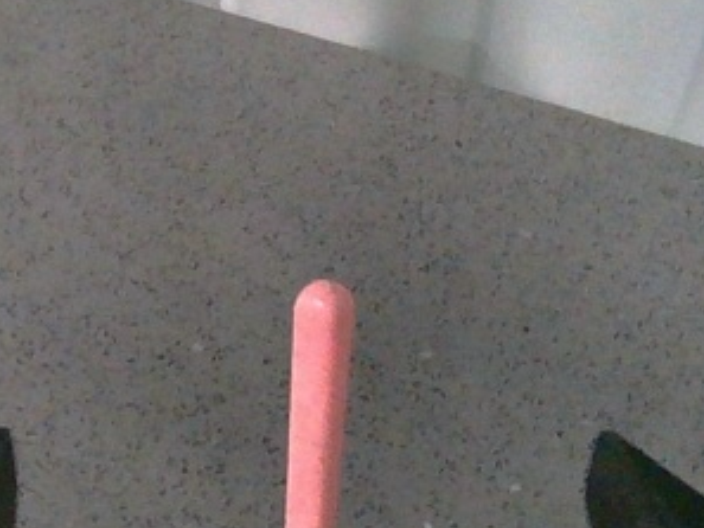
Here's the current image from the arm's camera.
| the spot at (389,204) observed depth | 39.6 centimeters |
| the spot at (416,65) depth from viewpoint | 44.6 centimeters |
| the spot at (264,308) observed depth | 36.7 centimeters |
